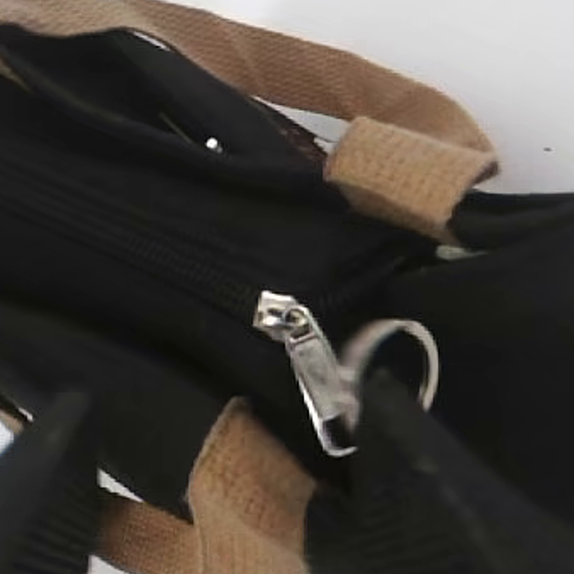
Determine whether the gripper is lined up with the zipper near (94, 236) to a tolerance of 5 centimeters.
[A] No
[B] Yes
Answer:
B
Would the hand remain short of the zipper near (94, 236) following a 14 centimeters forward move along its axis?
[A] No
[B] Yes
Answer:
A
